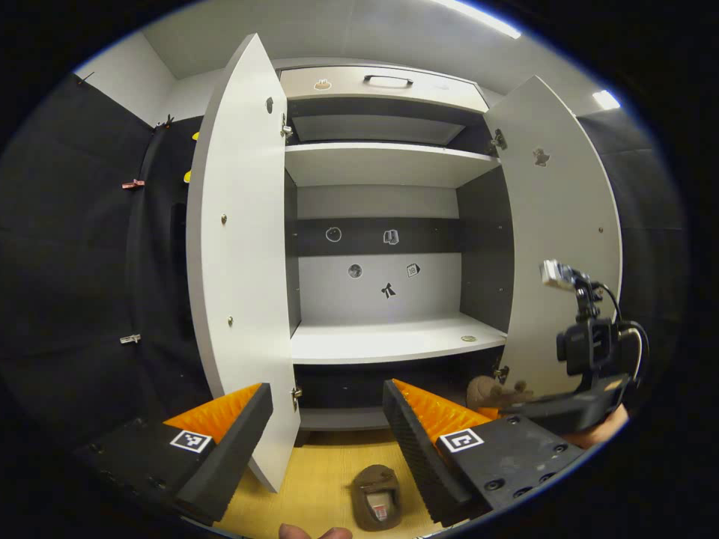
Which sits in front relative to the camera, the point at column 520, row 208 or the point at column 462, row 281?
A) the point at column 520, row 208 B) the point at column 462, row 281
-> A) the point at column 520, row 208
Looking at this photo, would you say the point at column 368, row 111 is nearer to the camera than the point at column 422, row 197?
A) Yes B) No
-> A) Yes
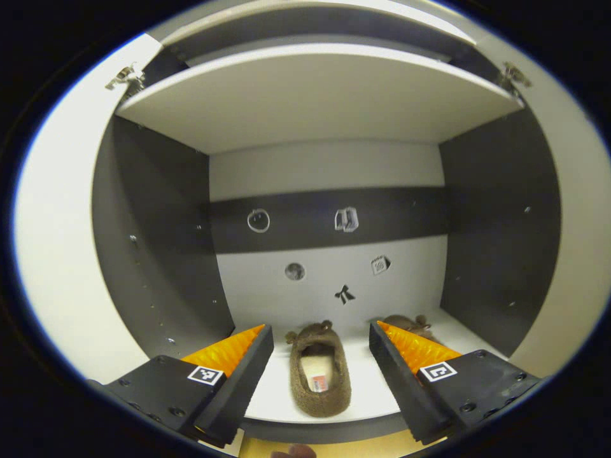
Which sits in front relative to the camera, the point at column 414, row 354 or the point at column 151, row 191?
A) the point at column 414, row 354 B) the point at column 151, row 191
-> A) the point at column 414, row 354
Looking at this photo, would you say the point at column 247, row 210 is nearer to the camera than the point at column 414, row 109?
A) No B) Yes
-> A) No
